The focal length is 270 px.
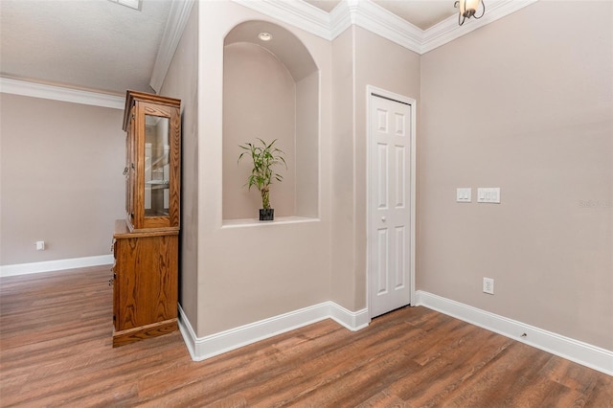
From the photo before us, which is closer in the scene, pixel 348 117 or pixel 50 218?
pixel 348 117

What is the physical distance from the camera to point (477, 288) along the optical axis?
245 cm

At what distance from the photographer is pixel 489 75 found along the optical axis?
2.35 m

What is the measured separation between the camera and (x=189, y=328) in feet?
6.99

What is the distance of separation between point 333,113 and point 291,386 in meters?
2.20

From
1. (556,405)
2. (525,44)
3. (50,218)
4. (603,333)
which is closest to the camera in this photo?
(556,405)

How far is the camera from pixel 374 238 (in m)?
2.54

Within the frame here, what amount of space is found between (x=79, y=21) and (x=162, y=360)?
125 inches

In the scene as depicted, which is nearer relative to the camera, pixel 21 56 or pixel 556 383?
pixel 556 383

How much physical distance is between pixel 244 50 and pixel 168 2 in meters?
0.75

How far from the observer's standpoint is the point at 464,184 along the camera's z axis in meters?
2.54

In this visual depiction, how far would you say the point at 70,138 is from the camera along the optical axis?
4258 mm

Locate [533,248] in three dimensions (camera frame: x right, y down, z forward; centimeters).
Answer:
(175, 34, 212)

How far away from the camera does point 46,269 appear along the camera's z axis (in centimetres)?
408

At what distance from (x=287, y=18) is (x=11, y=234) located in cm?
479

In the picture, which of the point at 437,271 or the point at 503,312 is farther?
the point at 437,271

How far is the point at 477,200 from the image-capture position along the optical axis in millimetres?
2445

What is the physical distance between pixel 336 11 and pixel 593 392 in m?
3.24

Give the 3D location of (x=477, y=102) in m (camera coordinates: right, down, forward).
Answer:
(1.51, -0.90, 2.43)

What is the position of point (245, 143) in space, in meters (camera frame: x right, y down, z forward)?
(-0.58, -0.58, 2.62)

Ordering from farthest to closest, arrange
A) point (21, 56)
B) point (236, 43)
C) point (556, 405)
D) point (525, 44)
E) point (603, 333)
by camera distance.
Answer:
point (21, 56) → point (236, 43) → point (525, 44) → point (603, 333) → point (556, 405)

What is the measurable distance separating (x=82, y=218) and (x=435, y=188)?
512 centimetres

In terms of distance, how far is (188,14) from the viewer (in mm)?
2246
